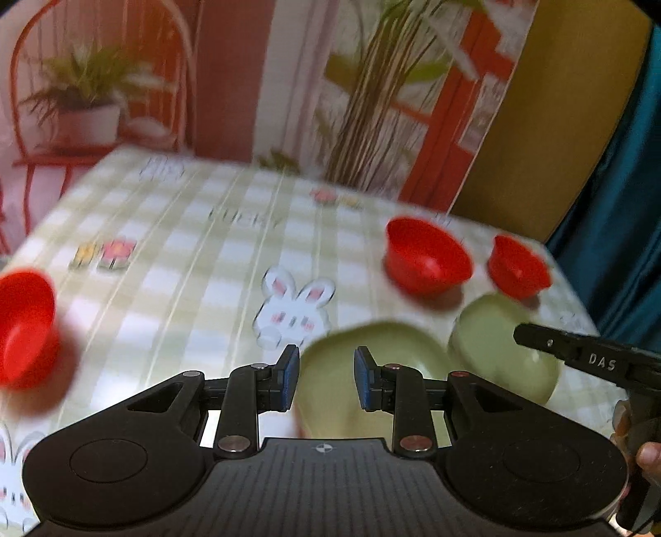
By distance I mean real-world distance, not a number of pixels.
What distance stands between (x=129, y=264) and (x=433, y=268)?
0.373m

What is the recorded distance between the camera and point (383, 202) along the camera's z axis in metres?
0.513

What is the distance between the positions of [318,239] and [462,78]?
36.3 cm

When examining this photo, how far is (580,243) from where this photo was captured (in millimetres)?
537

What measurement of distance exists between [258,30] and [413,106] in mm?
276

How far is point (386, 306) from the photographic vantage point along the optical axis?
342 millimetres

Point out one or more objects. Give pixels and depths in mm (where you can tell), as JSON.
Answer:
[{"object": "teal curtain", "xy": [620, 165]}, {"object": "large green plate", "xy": [374, 349]}, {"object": "green checked cloth", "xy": [186, 268], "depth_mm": 304}, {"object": "smaller green plate", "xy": [495, 342], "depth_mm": 343}]

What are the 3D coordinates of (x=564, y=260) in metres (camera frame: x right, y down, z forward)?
(0.582, -0.041, 0.587)

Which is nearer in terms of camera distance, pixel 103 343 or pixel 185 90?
pixel 103 343

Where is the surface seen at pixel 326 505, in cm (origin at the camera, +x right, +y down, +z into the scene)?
(0.0, 3.9, 4.3)

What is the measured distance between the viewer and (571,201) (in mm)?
537

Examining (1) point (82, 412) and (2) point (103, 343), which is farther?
(2) point (103, 343)

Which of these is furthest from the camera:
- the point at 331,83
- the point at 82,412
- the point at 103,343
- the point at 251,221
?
the point at 331,83

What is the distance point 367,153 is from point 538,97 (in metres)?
0.377

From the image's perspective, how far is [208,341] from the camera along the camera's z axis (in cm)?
25.6

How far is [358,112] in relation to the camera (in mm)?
458

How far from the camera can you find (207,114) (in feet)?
1.489

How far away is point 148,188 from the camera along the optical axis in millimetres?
382
